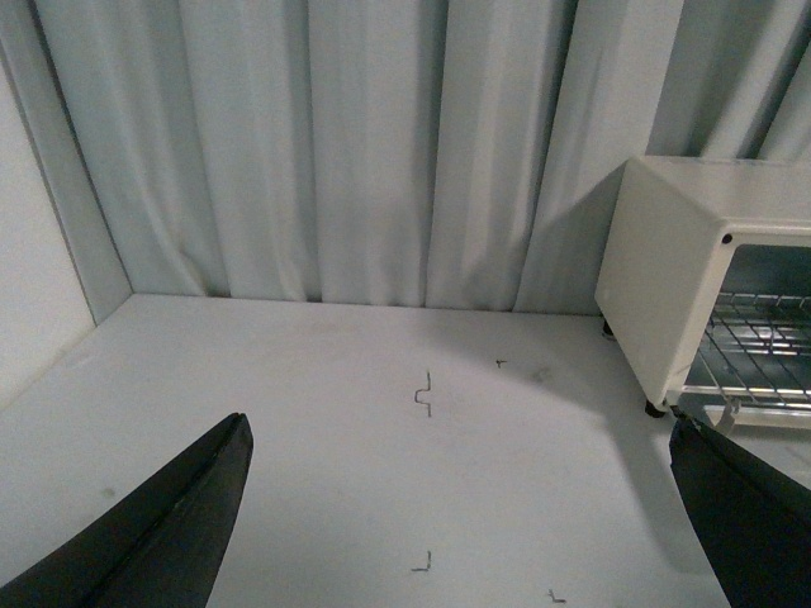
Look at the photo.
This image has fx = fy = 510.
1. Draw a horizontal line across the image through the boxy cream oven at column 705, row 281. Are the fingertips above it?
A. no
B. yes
A.
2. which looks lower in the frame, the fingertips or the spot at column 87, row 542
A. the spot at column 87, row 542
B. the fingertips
A.
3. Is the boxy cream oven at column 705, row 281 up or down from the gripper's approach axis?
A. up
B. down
B.
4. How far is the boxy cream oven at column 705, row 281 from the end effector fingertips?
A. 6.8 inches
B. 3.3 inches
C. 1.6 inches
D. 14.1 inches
D.
